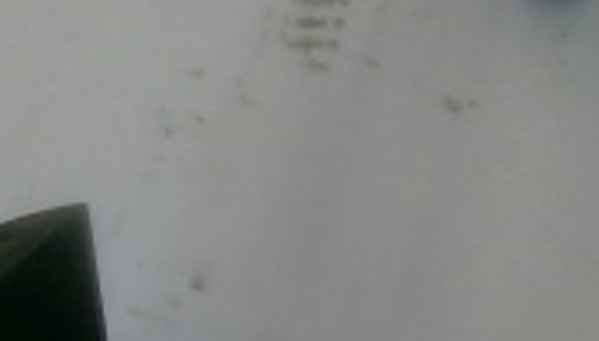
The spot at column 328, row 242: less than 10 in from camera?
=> nope
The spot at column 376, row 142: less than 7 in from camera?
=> nope
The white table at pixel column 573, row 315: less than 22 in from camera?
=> yep
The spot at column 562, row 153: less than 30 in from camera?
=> yep
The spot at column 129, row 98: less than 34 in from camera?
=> yep
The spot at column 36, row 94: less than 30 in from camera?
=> yep
